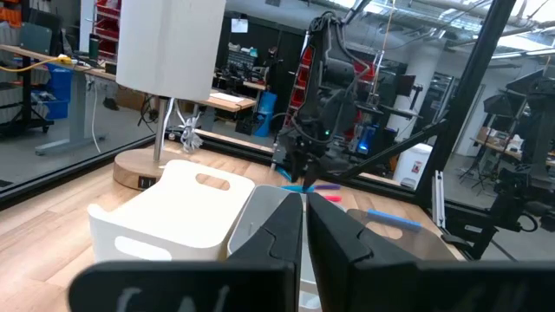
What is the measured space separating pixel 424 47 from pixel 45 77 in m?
4.470

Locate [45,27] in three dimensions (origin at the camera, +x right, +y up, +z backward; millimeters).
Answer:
(-1563, 877, -1853)

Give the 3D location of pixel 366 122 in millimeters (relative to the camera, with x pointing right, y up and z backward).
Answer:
(1075, 449, -3490)

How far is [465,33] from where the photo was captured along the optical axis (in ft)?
13.071

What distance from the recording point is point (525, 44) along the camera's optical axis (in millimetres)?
3937

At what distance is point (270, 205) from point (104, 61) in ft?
7.489

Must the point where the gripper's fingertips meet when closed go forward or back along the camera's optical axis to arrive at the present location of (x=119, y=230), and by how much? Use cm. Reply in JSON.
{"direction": "forward", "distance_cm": 14.8}

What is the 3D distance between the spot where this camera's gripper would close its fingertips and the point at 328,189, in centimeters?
61.6

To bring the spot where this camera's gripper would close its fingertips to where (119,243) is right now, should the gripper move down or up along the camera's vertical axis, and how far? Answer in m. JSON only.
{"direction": "down", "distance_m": 0.060}

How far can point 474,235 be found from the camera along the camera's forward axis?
76.5cm

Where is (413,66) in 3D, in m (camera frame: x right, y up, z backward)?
(1.933, 1.341, -4.046)

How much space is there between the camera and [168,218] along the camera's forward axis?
35.8 cm

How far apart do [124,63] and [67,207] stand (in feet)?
0.739

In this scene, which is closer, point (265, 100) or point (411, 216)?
point (411, 216)

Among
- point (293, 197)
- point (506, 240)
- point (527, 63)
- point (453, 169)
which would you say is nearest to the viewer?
point (293, 197)

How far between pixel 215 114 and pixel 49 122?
1610mm

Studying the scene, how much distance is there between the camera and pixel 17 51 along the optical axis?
183.5 cm

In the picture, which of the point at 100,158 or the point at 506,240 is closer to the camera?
the point at 100,158

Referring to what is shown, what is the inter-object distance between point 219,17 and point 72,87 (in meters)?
2.248

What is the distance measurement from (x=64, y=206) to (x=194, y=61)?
0.285 m

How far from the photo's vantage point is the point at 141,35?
41.0 cm

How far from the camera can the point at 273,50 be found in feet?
11.266

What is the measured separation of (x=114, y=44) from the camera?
3552mm

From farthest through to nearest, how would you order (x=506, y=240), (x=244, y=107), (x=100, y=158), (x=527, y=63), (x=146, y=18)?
(x=527, y=63), (x=506, y=240), (x=244, y=107), (x=100, y=158), (x=146, y=18)

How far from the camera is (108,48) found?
354.6 cm

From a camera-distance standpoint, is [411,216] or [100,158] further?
[411,216]

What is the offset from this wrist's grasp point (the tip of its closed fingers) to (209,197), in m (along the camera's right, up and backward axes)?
(-0.117, -0.039, -0.317)
